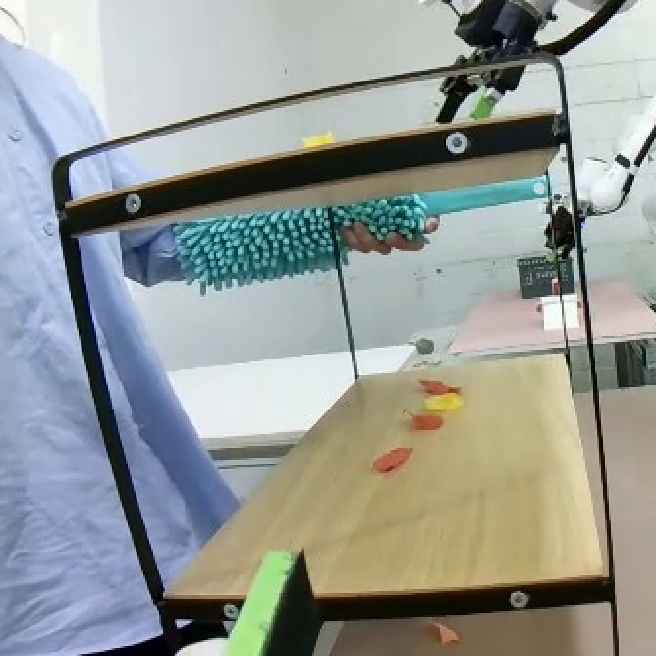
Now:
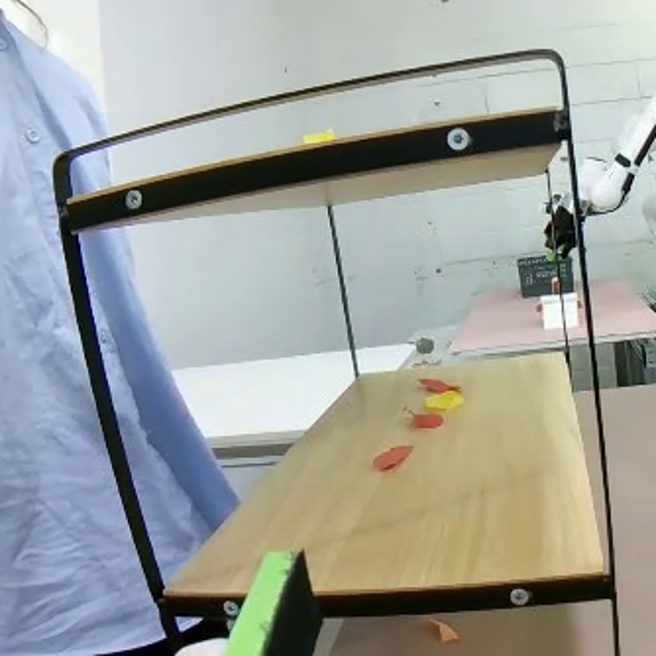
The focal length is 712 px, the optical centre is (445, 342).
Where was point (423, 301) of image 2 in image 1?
[423, 302]
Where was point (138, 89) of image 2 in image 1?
[138, 90]
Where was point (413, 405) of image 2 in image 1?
[413, 407]
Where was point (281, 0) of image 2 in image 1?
[281, 2]
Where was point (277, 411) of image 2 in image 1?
[277, 412]
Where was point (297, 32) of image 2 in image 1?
[297, 33]
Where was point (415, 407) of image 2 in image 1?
[415, 409]
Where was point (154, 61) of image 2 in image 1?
[154, 63]
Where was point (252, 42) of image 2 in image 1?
[252, 43]
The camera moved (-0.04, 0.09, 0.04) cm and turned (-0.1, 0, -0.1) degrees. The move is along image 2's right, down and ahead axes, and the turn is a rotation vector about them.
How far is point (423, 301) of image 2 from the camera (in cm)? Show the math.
Same point in image 1: (423, 302)
Lens distortion: small
Without the rotation = (423, 302) rotated by (0.1, 0, 0.1) degrees = (423, 301)
Parallax in x = 423 − 423 = 0 px, too small to triangulate
Depth ≈ 365.4 cm
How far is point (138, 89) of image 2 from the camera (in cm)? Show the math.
Same point in image 1: (138, 90)
Lens distortion: too large to triangulate
Depth ≈ 202.8 cm
